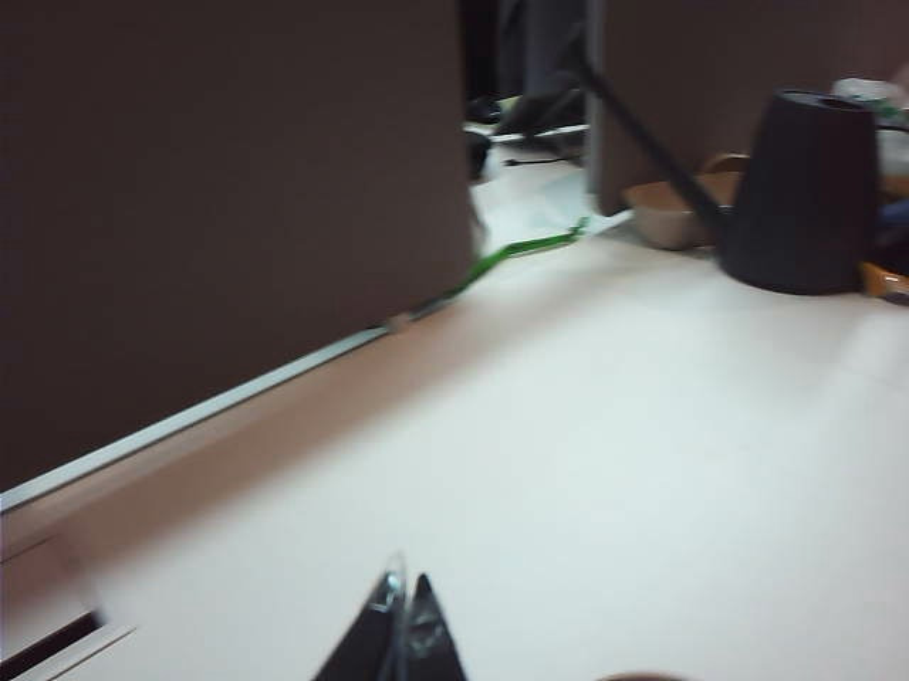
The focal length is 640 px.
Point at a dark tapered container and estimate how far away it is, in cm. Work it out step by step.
Pixel: (813, 192)
Opposite edges: (781, 293), (828, 96)
Apparent span = sqrt((828 - 781)**2 + (293 - 96)**2) = 203 px
Real span ~ 18.2 cm
Depth = focal length * real span / apparent span = 640 * 18.2 / 203 = 57.4 cm
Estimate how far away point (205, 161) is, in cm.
41.7
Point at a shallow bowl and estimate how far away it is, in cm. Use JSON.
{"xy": [676, 212], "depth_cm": 70.4}
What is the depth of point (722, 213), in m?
0.668
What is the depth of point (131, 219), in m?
0.398
